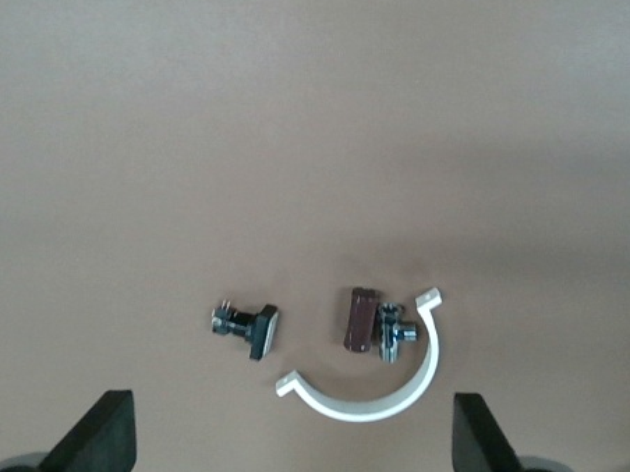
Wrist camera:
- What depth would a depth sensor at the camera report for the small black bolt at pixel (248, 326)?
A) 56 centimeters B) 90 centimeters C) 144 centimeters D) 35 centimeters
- A)
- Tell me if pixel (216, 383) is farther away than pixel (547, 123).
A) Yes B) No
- A)
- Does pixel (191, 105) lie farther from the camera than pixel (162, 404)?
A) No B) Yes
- A)
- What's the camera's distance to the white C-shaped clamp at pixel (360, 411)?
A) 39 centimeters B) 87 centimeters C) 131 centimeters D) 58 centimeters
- D)
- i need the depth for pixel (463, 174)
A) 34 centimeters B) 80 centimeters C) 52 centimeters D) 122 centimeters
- C)
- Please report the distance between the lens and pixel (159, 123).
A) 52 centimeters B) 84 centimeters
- A)
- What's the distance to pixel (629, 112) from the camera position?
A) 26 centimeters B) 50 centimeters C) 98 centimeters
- B)
